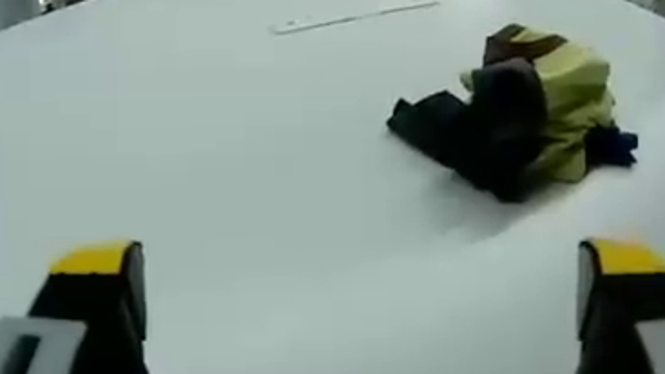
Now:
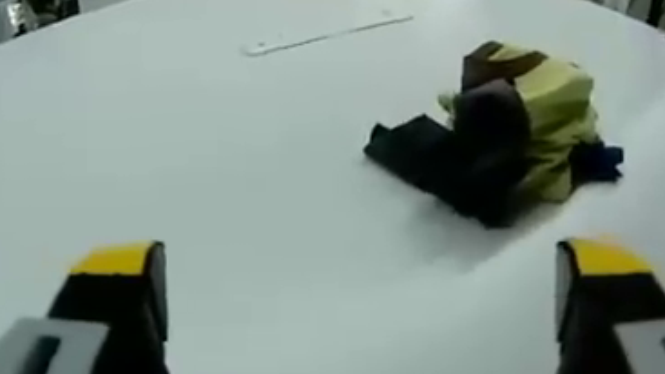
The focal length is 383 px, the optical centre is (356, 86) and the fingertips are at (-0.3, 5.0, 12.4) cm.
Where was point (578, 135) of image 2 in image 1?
[594, 117]
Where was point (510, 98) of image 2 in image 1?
[528, 76]
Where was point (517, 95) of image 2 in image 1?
[535, 74]
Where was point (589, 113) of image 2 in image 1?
[606, 97]
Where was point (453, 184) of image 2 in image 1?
[471, 157]
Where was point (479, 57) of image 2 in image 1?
[501, 38]
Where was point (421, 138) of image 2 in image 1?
[442, 112]
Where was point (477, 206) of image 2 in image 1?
[492, 180]
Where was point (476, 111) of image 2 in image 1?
[495, 86]
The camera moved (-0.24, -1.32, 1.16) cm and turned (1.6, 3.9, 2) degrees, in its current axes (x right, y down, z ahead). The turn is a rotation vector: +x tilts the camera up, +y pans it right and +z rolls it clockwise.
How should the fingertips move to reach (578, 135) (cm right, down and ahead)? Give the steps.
In image 1: (594, 117)
Lens distortion: too large to triangulate
Estimated depth: about 28.1 cm
Right of the camera: about 18.7 cm
Down from the camera: about 4.1 cm
Offset = (right, down, depth) - fingertips = (18.7, 4.1, 28.1) - (-0.3, 5.0, 12.4) = (19.0, -0.9, 15.7) cm
Between the fingers? no
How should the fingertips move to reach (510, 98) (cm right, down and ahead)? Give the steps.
In image 1: (528, 76)
Lens distortion: too large to triangulate
Estimated depth: about 26.2 cm
Right of the camera: about 11.2 cm
Down from the camera: about 0.9 cm
Offset = (right, down, depth) - fingertips = (11.2, 0.9, 26.2) - (-0.3, 5.0, 12.4) = (11.5, -4.1, 13.8) cm
Between the fingers? no
